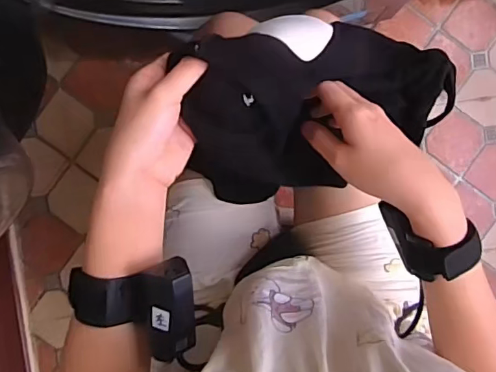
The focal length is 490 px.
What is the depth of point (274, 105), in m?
0.390
